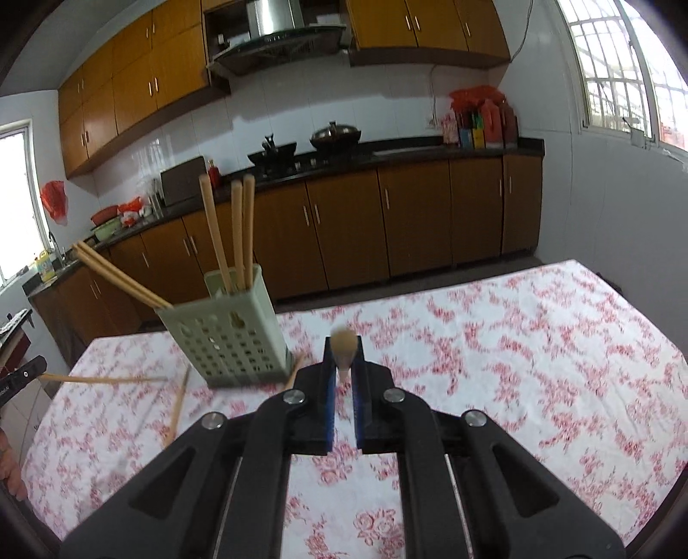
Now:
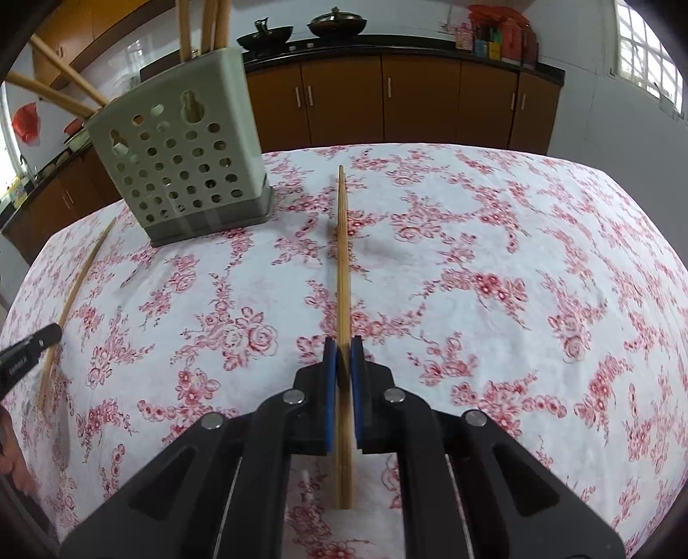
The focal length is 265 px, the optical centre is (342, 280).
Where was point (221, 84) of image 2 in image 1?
[254, 311]
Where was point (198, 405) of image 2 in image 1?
hidden
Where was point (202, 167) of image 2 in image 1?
[246, 352]
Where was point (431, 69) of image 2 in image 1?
[422, 174]
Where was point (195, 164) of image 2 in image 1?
[241, 350]
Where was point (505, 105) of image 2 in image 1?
[493, 194]
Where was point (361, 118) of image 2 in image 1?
[365, 232]
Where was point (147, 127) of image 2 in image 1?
[206, 326]
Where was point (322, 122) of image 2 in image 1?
[329, 238]
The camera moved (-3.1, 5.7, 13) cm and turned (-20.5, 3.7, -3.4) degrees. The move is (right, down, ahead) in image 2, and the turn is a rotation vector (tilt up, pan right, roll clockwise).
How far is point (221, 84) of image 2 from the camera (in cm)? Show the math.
Match in image 1: (254, 311)
Lens distortion: too large to triangulate
Depth by eye ~ 11.9 cm
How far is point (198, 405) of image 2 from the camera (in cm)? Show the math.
Match in image 1: hidden, so can't triangulate
Depth by eye ~ 11.6 cm
